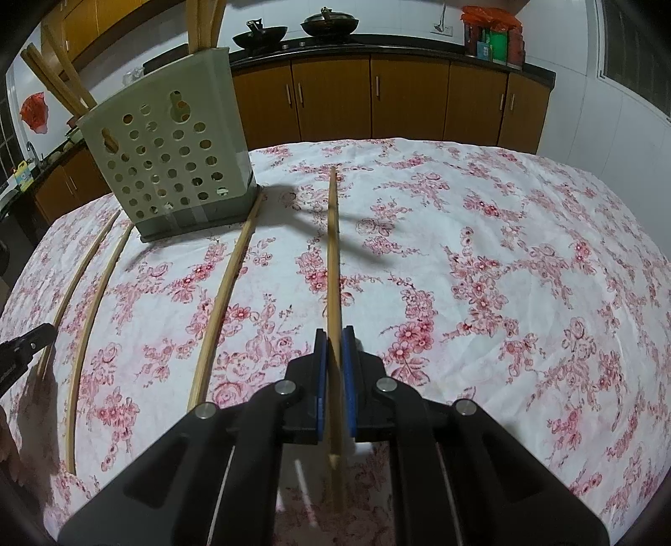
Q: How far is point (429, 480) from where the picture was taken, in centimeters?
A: The depth is 4.2 centimeters.
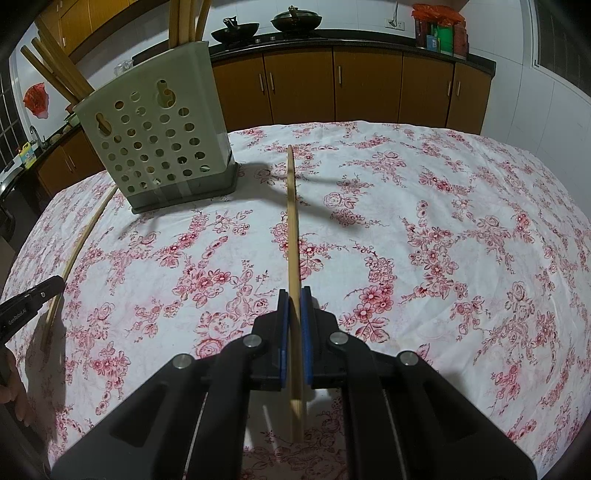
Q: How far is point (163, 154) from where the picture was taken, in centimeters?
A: The depth is 16.9 centimeters.
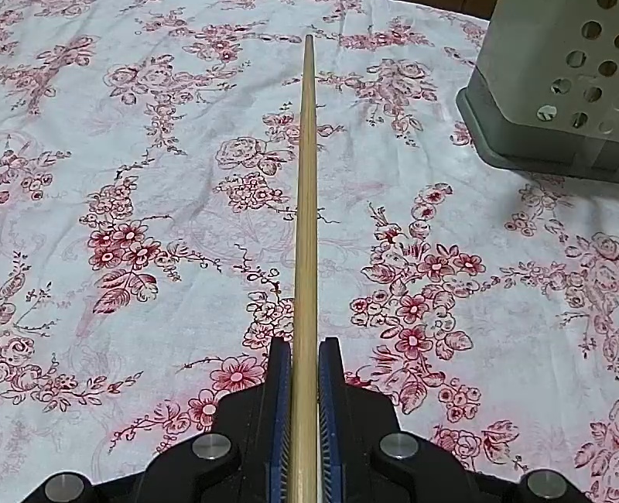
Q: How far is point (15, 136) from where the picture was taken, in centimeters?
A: The depth is 17.5 centimeters.
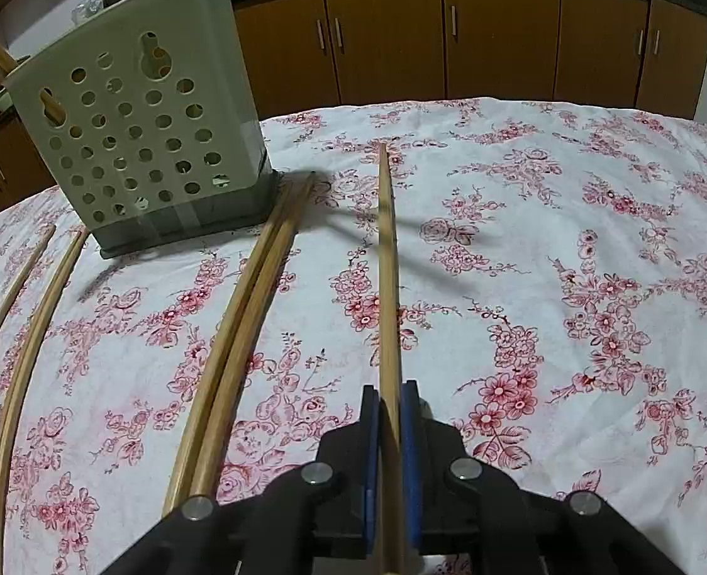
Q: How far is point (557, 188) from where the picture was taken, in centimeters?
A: The depth is 20.8 centimeters.
